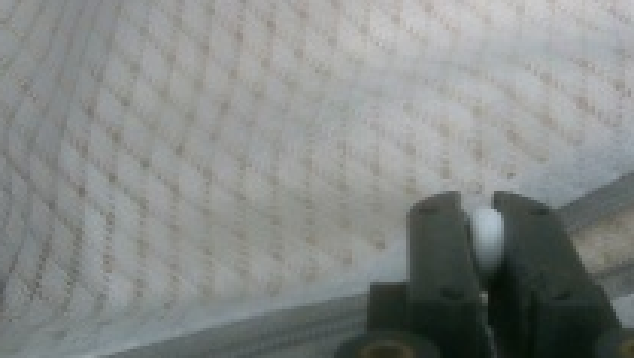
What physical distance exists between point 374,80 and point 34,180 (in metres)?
0.073

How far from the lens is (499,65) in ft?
0.432

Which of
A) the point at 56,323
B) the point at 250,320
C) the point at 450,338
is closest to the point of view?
the point at 450,338

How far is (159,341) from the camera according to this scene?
10.8 centimetres

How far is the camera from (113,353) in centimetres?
10.3

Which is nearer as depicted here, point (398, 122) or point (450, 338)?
point (450, 338)

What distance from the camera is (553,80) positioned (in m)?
0.128

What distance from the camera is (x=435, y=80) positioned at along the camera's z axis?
0.134 m

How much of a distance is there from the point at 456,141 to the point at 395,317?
58 mm

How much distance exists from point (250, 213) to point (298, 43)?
38mm

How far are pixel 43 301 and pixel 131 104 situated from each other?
4.3 cm

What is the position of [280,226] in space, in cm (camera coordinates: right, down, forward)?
(-0.7, 0.9, 13.2)

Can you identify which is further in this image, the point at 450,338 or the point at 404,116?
the point at 404,116

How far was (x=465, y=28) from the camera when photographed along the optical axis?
13.5 centimetres

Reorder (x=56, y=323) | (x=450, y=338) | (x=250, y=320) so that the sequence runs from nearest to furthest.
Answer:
(x=450, y=338) < (x=250, y=320) < (x=56, y=323)

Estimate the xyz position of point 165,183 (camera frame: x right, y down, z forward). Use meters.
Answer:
(-0.030, 0.001, 0.139)

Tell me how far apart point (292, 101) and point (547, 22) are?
55 millimetres

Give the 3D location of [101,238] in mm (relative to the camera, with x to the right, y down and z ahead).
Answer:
(-42, 12, 139)

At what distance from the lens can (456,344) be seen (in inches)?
2.89

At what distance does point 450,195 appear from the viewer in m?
0.095

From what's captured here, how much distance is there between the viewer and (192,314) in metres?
0.127
